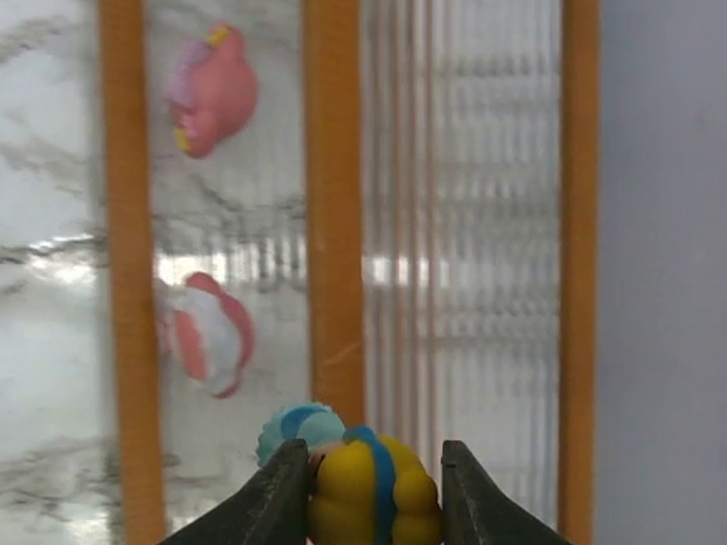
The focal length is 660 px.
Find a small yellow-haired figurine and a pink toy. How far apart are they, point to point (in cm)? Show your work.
Small yellow-haired figurine: at (375, 504), depth ~ 14.2 cm
Pink toy: at (212, 93), depth ~ 28.2 cm
Difference across the image ~ 16.8 cm
Depth difference = 28.2 - 14.2 = 14.0 cm
Total distance = sqrt(difference across the image**2 + depth difference**2) = sqrt(16.8**2 + 14.0**2) = 21.9 cm
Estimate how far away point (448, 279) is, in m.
0.45
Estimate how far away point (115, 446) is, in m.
0.34
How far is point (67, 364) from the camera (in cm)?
32.4
